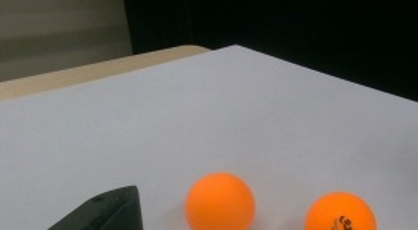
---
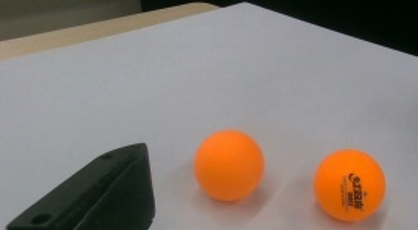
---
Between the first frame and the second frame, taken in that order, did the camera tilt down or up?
down
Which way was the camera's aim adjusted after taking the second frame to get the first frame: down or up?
up
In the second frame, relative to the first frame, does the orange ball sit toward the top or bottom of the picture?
top
